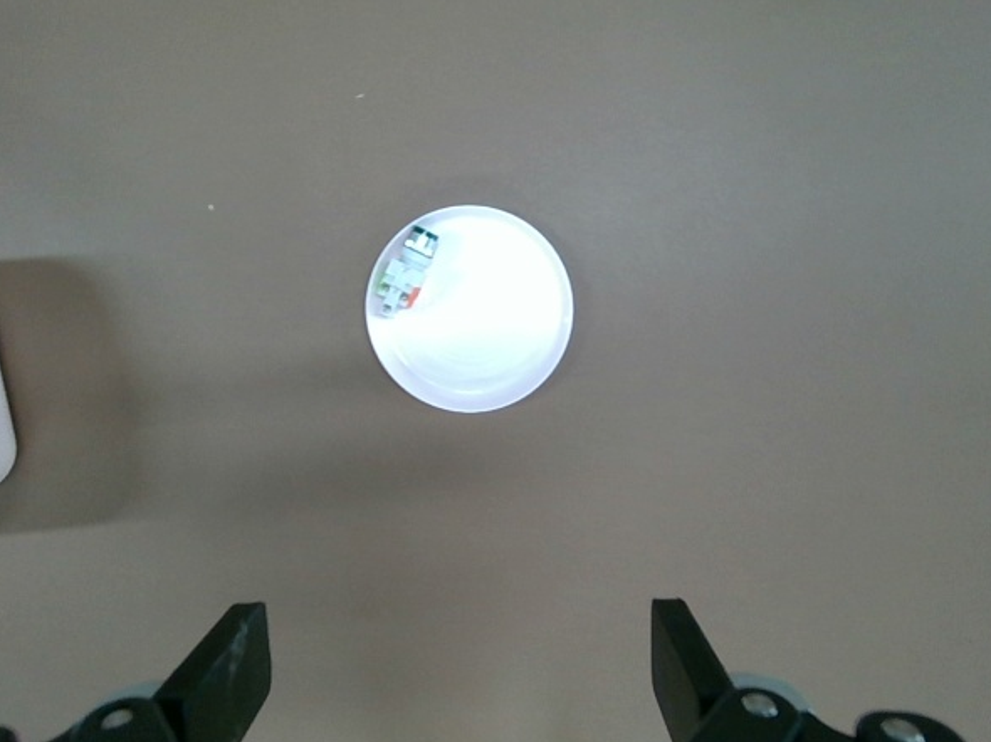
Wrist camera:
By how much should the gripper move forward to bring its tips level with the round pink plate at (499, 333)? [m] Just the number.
0.442
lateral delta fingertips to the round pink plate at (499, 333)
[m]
0.012 to the right
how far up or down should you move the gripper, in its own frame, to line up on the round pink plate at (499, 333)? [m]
0.049 up
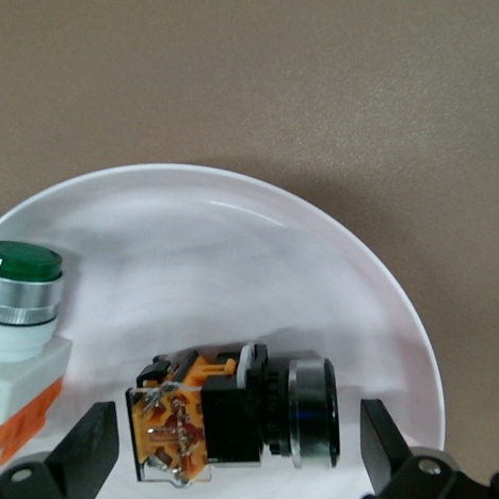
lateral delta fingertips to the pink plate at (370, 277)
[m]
0.046 to the right
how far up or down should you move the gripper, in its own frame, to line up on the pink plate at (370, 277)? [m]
0.055 up
